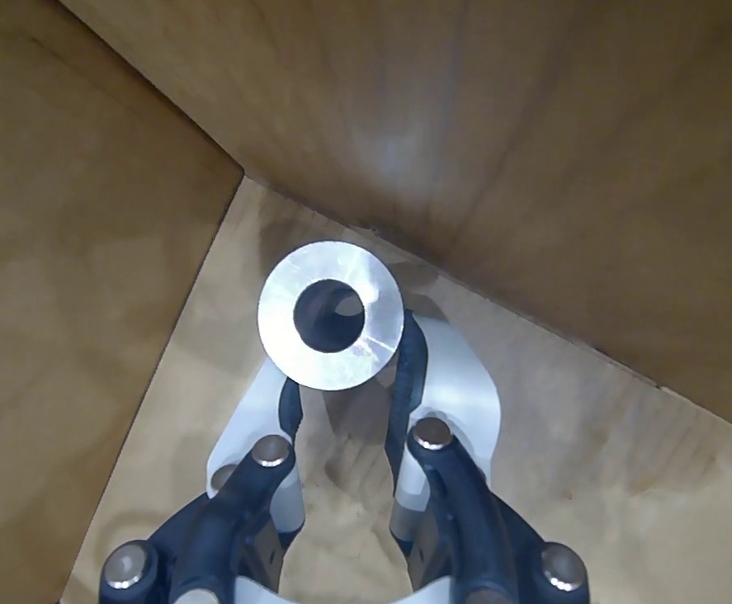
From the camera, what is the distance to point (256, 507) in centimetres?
7.3

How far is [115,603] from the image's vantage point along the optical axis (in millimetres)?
59

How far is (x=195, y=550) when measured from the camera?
0.205 ft

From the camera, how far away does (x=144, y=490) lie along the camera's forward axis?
169mm

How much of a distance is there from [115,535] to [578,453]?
0.20 meters

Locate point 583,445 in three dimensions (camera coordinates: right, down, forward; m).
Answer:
(0.079, 0.054, 0.141)

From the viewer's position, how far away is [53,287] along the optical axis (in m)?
0.10

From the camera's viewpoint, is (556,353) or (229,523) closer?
(229,523)

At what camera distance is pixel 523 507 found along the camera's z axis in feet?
0.47

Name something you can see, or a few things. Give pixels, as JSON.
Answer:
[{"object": "hollow metal cylinder", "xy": [331, 329]}]

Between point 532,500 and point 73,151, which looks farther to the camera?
point 532,500

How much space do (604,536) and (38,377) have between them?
0.20 metres

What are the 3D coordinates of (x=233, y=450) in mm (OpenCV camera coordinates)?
(-30, 35, 88)

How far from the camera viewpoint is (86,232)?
0.353ft

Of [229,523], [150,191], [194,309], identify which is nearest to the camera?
[229,523]

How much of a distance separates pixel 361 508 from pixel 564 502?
77 mm

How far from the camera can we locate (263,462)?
0.266 ft

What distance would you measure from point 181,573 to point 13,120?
93mm
